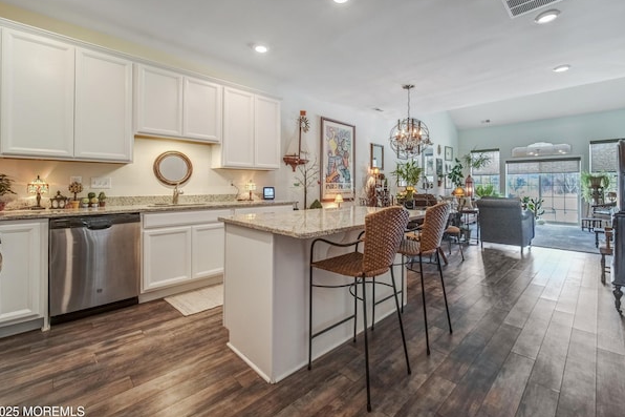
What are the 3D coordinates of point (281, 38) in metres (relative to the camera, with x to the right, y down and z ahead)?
(-0.34, -1.84, 3.16)

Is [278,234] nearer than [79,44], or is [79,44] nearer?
[278,234]

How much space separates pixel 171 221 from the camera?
3.09 metres

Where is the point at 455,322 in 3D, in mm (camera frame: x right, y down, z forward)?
(1248, 996, 2527)

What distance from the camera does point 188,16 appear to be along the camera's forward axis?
2774 mm

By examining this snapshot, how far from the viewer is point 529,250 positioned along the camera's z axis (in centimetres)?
523

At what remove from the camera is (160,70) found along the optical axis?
324 centimetres

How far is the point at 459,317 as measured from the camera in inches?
103

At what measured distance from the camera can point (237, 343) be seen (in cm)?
209

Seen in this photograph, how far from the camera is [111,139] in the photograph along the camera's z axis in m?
2.98

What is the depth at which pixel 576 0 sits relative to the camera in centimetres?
246

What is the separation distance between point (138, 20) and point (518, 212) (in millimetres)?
5856

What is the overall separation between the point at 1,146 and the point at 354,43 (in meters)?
3.42

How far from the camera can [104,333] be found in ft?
7.87

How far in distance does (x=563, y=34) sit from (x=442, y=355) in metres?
3.46

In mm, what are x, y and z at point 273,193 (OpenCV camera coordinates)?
(-605, -227, 4501)

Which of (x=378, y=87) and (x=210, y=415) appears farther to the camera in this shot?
(x=378, y=87)

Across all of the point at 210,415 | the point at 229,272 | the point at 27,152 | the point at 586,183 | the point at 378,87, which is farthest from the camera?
the point at 586,183

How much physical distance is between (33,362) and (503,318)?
144 inches

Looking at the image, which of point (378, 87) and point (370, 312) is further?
point (378, 87)

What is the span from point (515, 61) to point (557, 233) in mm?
5182

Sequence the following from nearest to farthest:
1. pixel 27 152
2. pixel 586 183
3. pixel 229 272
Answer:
1. pixel 229 272
2. pixel 27 152
3. pixel 586 183

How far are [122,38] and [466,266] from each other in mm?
5199
